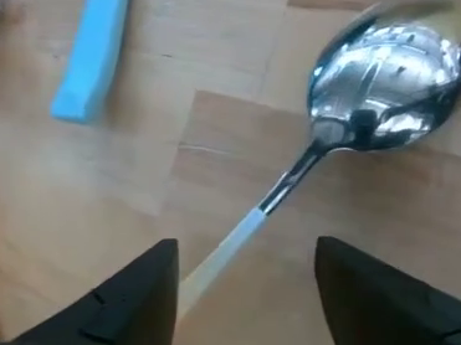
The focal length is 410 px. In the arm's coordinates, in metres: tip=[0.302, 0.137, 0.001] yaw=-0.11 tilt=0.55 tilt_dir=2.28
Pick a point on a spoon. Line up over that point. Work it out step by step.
Spoon: pixel (387, 71)
Spot straight below the gripper: (268, 253)
Gap right in the image ≈ 0.033 m
Gap up in the image ≈ 0.047 m
Image right, in the arm's axes = (cos(yaw), sin(yaw)) = (cos(-0.11), sin(-0.11)) = (0.994, -0.110)
Image up, in the arm's axes = (-sin(yaw), cos(yaw)) = (0.110, 0.994)
Move = gap right × image right + gap up × image up = 0.033 × (0.994, -0.110) + 0.047 × (0.110, 0.994) = (0.038, 0.043) m
Goal = tip + move = (0.302, 0.137) + (0.038, 0.043) = (0.340, 0.180) m
Distance to move = √(0.038² + 0.043²) = 0.057 m
Lined up before moving (within 0.02 m)? 0.057 ≥ 0.02, so no
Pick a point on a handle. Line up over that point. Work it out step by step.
Handle: pixel (237, 238)
Spot straight below the gripper: (268, 253)
Gap right in the image ≈ -0.008 m
Gap up in the image ≈ 0.004 m
Image right, in the arm's axes = (cos(yaw), sin(yaw)) = (cos(-0.11), sin(-0.11)) = (0.994, -0.110)
Image up, in the arm's axes = (-sin(yaw), cos(yaw)) = (0.110, 0.994)
Move = gap right × image right + gap up × image up = -0.008 × (0.994, -0.110) + 0.004 × (0.110, 0.994) = (-0.008, 0.005) m
Goal = tip + move = (0.302, 0.137) + (-0.008, 0.005) = (0.294, 0.142) m
Distance to move = √((-0.008)² + 0.005²) = 0.009 m
Lined up before moving (within 0.02 m)? 0.009 < 0.02, so yes
